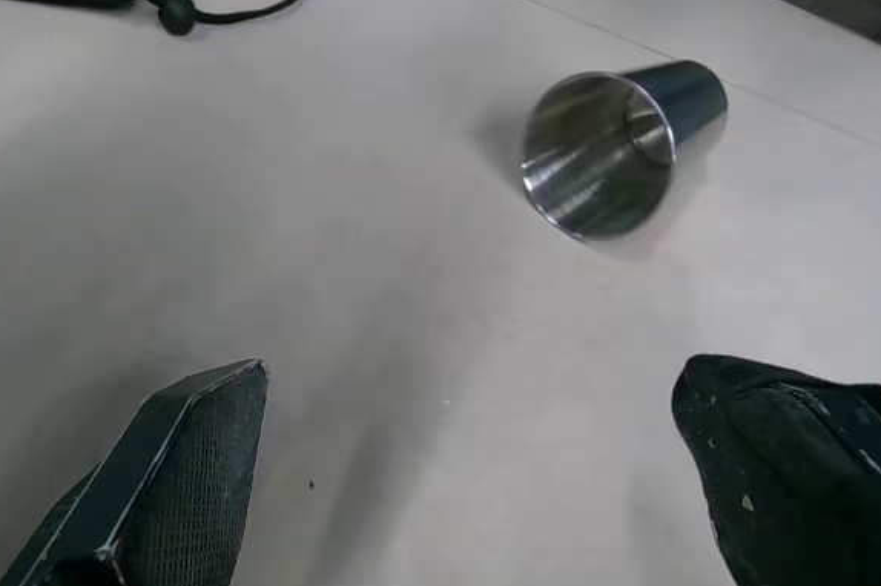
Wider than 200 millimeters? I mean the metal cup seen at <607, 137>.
No

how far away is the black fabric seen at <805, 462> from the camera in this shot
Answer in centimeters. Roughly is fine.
About 7 centimeters

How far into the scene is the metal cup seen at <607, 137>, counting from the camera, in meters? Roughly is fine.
About 0.25 meters

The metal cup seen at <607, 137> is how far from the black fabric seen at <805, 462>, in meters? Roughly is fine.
About 0.21 meters

